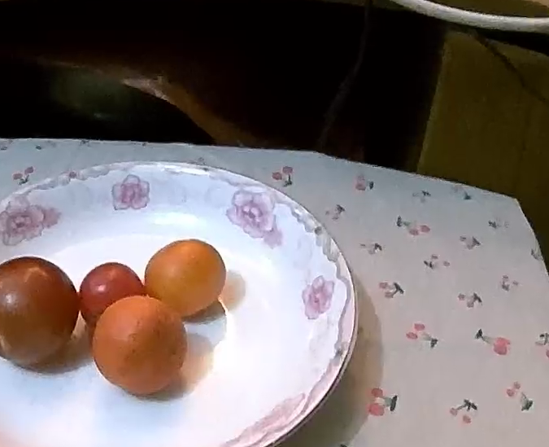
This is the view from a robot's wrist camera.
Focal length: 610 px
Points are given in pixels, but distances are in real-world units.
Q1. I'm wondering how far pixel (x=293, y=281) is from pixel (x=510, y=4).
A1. 20.6 cm

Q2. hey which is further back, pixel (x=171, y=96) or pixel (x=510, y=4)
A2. Pixel (x=171, y=96)

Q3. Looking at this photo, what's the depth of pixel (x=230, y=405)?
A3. 21.4 cm

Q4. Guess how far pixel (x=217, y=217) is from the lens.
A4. 29.0 cm

